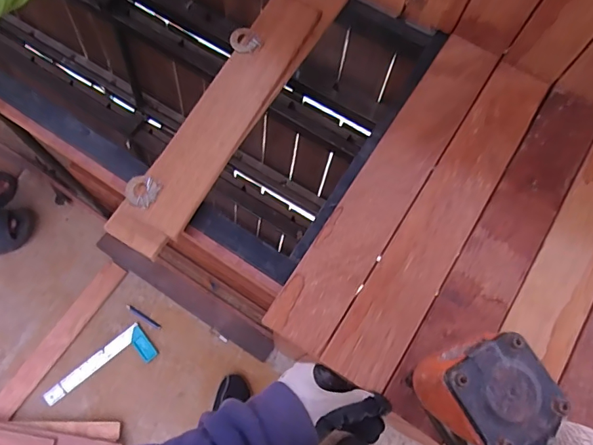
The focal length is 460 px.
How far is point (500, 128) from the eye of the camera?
54.2cm

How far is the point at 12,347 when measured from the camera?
4.041ft

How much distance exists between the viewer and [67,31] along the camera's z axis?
3.840ft

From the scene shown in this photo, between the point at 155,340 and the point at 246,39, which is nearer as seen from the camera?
the point at 246,39

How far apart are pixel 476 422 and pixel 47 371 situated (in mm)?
1240

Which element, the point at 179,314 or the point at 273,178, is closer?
the point at 273,178

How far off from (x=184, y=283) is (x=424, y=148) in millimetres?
908

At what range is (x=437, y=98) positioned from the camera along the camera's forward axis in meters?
0.550

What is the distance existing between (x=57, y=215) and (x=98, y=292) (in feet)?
0.884

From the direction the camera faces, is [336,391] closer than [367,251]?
Yes

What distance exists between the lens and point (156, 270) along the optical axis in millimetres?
1279

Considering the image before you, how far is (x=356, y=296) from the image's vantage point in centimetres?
46.9

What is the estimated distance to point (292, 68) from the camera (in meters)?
0.560

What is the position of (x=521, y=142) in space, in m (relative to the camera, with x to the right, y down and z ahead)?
(0.256, -0.092, 0.536)

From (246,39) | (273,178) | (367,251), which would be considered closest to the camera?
(367,251)

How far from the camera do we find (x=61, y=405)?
118.3 centimetres

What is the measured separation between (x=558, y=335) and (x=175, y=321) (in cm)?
101.5

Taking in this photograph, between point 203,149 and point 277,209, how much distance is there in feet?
2.004

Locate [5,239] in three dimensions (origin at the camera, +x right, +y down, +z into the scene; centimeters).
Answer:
(-85.4, 4.9, 129.8)

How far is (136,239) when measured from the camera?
0.476m

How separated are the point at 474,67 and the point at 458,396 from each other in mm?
430

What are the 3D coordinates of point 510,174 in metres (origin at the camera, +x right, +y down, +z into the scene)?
(0.237, -0.054, 0.522)

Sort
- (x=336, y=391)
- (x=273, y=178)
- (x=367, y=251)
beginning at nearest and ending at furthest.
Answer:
(x=336, y=391), (x=367, y=251), (x=273, y=178)
